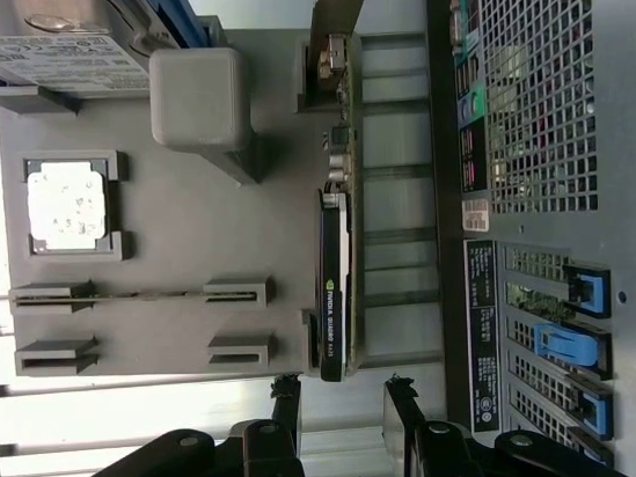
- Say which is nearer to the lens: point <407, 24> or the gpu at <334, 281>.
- The gpu at <334, 281>
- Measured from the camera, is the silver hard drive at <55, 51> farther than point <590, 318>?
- Yes
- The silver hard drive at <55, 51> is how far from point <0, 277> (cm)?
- 16.4 cm
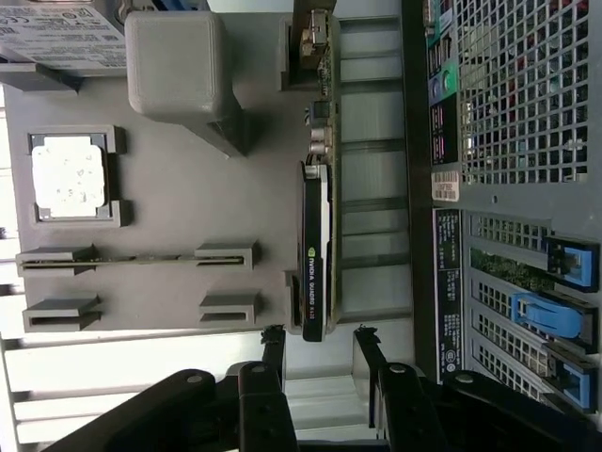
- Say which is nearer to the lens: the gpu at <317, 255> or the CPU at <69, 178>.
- The gpu
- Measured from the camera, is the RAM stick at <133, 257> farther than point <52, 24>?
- Yes
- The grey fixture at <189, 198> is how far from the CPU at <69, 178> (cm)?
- 7.3 cm
